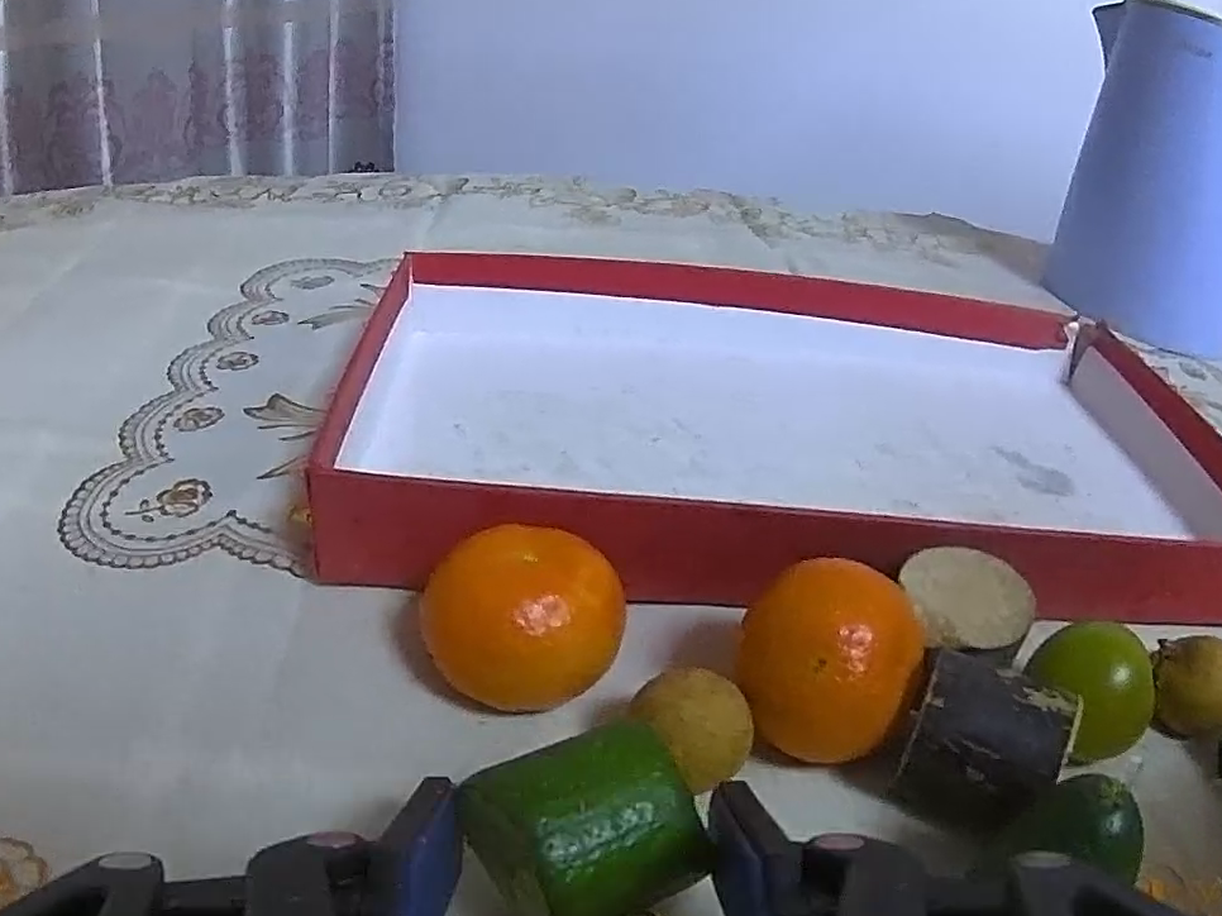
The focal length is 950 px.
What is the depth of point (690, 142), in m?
1.17
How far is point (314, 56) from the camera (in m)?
1.16
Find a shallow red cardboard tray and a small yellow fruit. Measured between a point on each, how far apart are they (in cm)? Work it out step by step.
Shallow red cardboard tray: pixel (437, 444), depth: about 30.7 cm
Small yellow fruit: pixel (696, 707), depth: about 18.8 cm
Offset across the image: about 10.0 cm
Depth offset = 30.7 - 18.8 = 11.9 cm
Total distance = sqrt(offset across the image^2 + depth offset^2) = sqrt(10.0^2 + 11.9^2) = 15.5 cm
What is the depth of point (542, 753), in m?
0.15
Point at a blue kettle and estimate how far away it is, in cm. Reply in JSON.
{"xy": [1168, 251], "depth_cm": 49.8}
